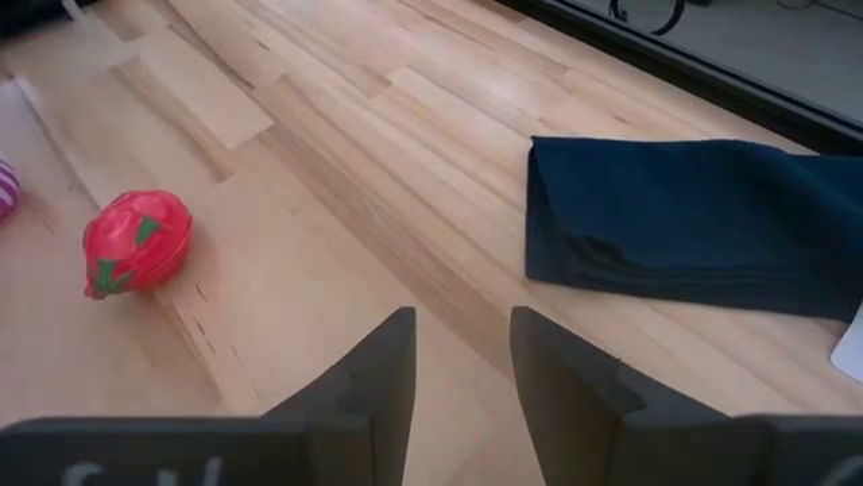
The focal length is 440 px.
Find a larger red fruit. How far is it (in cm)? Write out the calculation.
Pixel: (136, 235)
Edges: (136, 192), (139, 289)
Span in pixels = √((139 − 136)² + (289 − 192)²) = 97 px
Physical span ≈ 5.5 cm
Distance = focal length × physical span / span in pixels = 440 × 5.5 / 97 = 24.9 cm
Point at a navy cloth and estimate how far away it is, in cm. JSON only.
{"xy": [718, 222], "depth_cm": 26.0}
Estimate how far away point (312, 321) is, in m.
0.246
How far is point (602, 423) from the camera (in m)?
0.063
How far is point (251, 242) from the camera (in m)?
0.279
